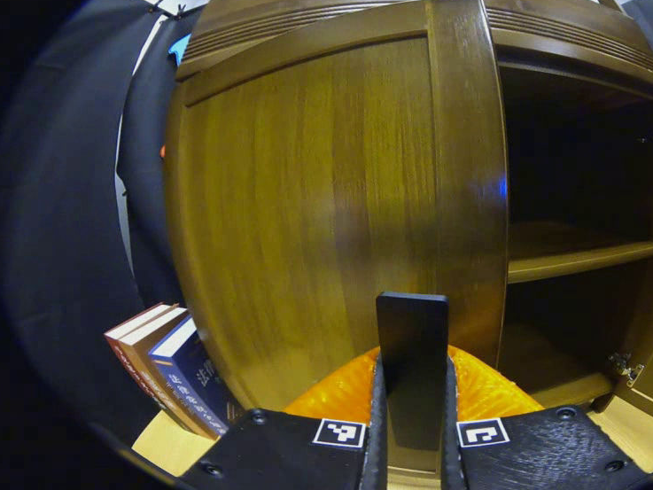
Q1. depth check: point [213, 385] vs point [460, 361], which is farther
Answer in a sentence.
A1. Of point [213, 385] and point [460, 361], the one with the larger depth is point [213, 385].

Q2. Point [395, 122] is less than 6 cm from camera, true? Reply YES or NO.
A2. NO.

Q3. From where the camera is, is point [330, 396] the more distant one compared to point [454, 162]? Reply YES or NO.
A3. NO.

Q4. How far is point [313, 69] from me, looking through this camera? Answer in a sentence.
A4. From where the picture was taken, point [313, 69] is about 14.6 cm away.

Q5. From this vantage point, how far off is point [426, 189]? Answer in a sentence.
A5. The distance between the camera and point [426, 189] comes out to 13.8 cm.

